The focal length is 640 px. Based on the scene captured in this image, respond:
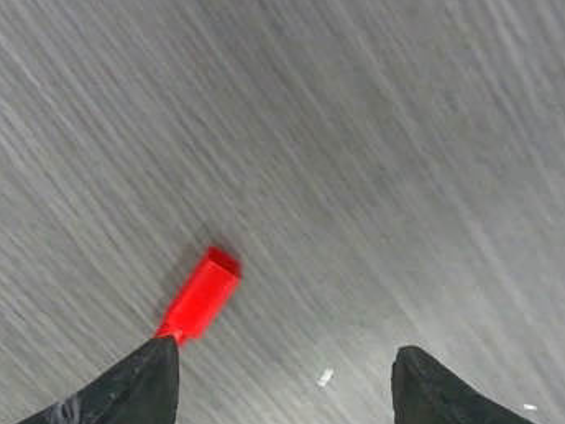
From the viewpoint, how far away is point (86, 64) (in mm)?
176

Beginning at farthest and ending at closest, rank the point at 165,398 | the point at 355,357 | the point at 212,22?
the point at 355,357 > the point at 212,22 > the point at 165,398

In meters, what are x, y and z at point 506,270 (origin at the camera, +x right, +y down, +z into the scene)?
(0.068, 0.018, 0.194)

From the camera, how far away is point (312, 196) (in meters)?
0.187

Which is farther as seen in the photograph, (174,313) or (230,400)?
(230,400)

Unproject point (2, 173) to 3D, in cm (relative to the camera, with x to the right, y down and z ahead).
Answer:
(-7.9, -1.1, 18.3)

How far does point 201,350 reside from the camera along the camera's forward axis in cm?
19.8

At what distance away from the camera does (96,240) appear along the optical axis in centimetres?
18.9

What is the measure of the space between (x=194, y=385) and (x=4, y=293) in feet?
0.211

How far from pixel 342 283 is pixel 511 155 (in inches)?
2.41

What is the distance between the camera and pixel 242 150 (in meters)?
0.183

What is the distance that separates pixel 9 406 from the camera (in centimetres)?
20.2

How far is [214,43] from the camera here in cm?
17.6

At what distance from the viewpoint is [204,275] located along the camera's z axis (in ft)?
0.589

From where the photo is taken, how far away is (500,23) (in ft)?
0.578

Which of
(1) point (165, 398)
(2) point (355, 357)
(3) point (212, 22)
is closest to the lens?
(1) point (165, 398)

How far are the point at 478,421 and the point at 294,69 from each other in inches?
4.43

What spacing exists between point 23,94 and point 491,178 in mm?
133

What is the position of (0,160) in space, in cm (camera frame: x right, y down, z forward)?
(-7.9, -1.4, 18.2)

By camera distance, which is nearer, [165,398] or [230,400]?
[165,398]

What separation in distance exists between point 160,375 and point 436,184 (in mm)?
100

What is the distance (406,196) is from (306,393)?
0.071 m
